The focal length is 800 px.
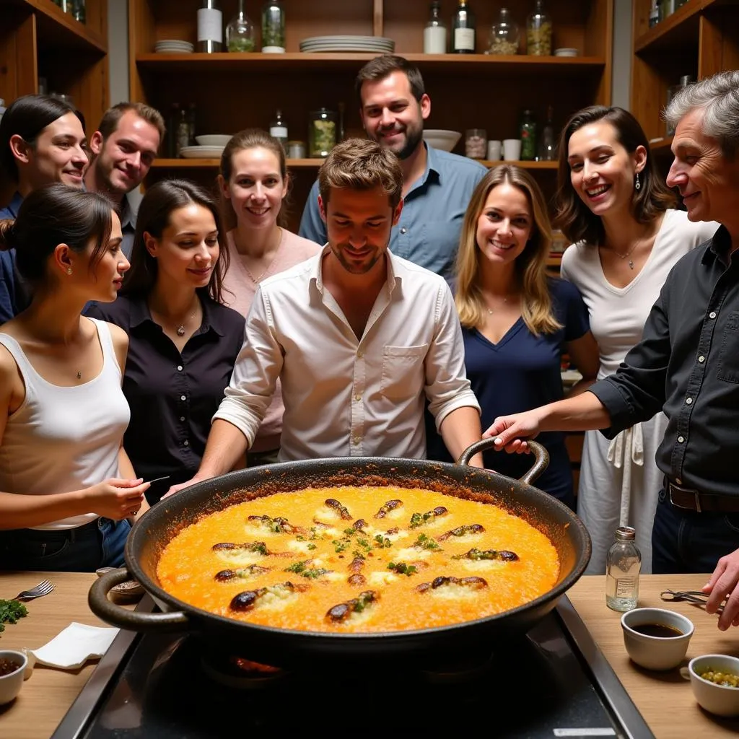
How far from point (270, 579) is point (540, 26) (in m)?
3.76

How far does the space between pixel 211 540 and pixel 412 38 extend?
359 cm

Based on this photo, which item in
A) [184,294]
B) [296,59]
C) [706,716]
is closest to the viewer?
[706,716]

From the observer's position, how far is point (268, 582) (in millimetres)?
1484

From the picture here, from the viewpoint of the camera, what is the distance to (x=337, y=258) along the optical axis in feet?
7.39

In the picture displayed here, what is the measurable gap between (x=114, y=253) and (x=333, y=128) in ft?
7.99

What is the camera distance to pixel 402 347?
90.3 inches

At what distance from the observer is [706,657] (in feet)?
4.14

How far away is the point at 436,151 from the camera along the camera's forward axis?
3504mm

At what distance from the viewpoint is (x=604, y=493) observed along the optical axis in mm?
2955

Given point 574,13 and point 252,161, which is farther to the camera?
point 574,13

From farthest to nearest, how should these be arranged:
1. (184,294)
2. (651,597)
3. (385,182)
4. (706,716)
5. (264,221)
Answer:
(264,221), (184,294), (385,182), (651,597), (706,716)

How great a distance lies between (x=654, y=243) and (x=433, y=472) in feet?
4.68

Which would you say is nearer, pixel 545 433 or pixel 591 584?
pixel 591 584

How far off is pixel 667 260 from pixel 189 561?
6.49ft

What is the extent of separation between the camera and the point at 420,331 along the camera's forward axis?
2.32 m

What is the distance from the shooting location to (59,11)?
3.54 metres

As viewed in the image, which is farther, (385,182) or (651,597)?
(385,182)

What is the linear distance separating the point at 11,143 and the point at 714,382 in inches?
90.5

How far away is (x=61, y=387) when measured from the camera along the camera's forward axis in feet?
6.54

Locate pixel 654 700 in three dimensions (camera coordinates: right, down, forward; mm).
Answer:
(451, 524, 1271)

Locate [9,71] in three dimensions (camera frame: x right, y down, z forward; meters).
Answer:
(-1.46, -1.21, 3.25)

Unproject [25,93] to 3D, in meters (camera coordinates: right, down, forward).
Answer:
(-1.39, -1.12, 3.24)
